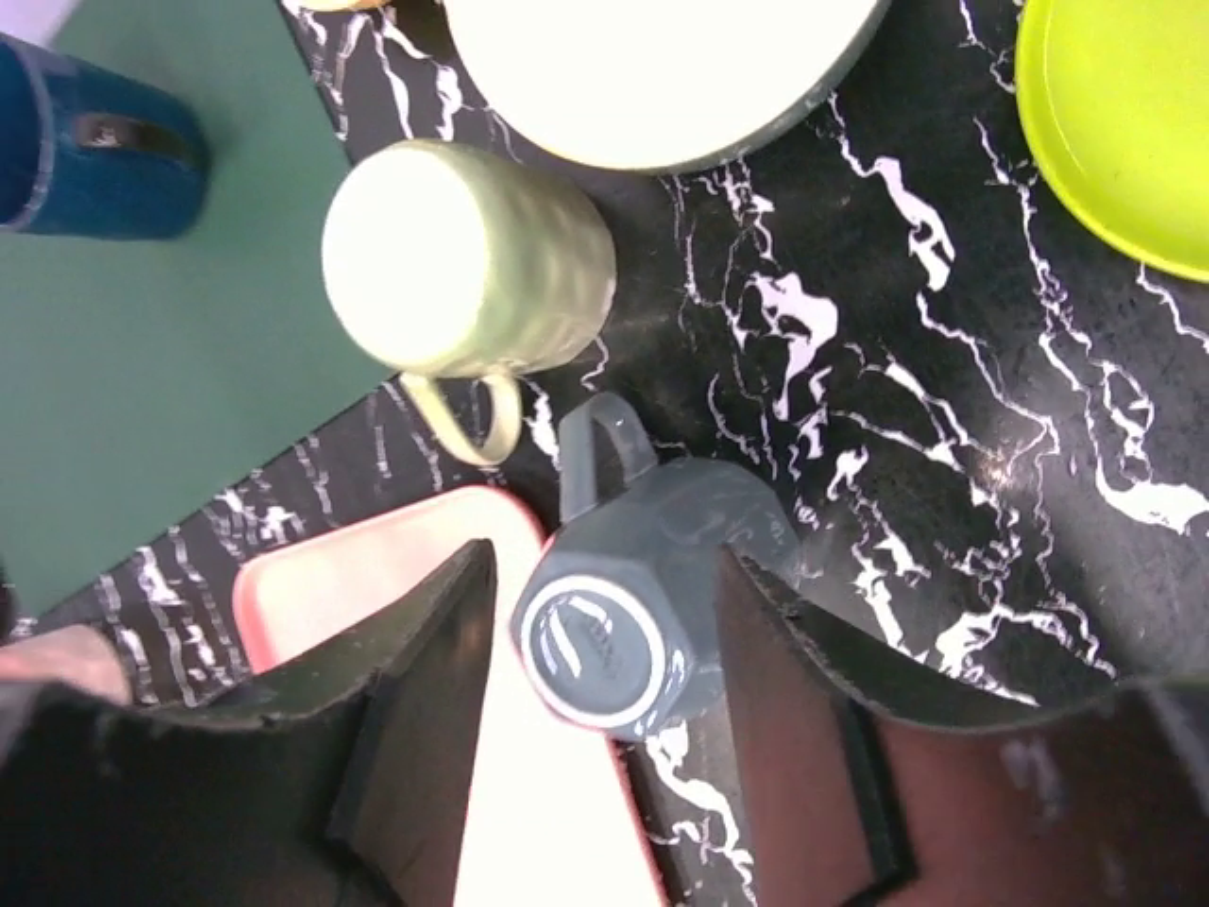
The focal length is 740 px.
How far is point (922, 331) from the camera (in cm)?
27.2
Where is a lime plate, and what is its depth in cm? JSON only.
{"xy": [1109, 70], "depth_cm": 22.9}
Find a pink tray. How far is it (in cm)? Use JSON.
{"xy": [556, 836], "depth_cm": 37.5}
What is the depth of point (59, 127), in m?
0.33
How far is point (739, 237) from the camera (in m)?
0.29
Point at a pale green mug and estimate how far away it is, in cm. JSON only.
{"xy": [467, 259], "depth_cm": 24.4}
